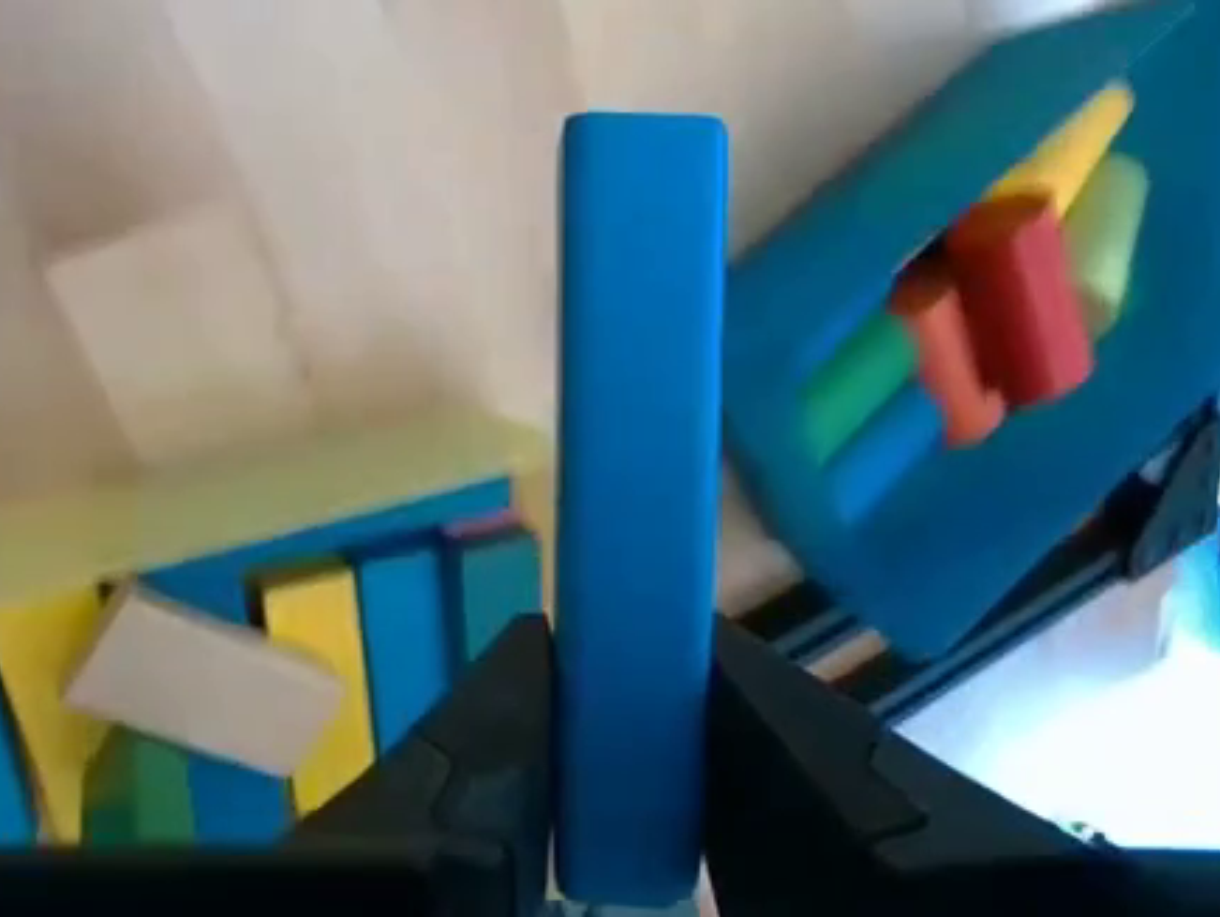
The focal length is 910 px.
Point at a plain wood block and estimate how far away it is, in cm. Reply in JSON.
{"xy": [184, 676], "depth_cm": 21.8}
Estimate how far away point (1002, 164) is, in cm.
22.7
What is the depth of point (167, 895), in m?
0.03
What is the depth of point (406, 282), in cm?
23.8
